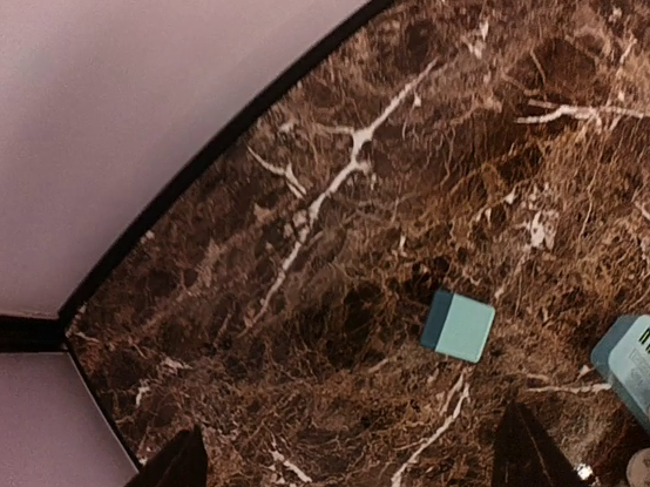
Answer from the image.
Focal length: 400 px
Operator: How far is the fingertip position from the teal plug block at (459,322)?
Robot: 18.7 cm.
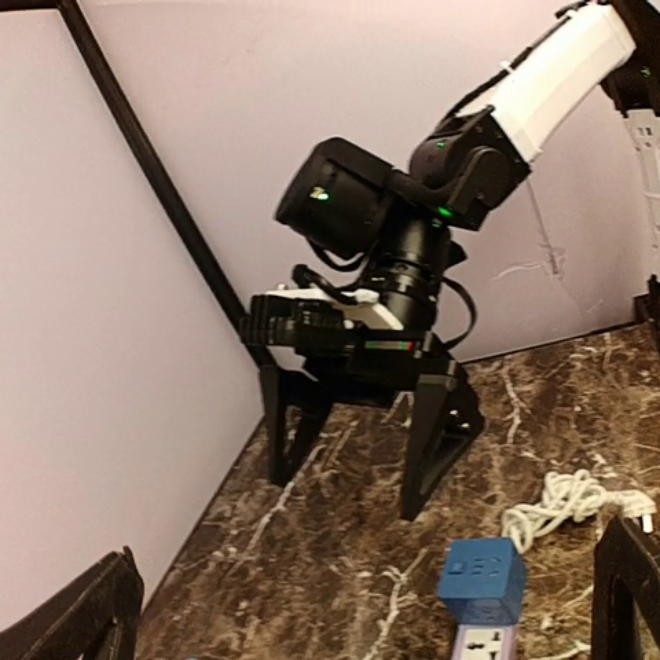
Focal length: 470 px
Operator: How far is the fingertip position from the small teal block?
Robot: 30.1 cm.
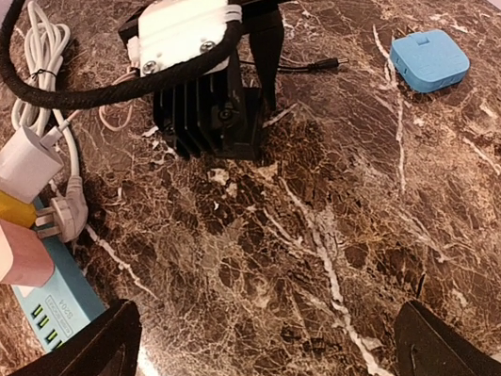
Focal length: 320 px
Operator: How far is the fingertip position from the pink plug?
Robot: 16.0 cm.
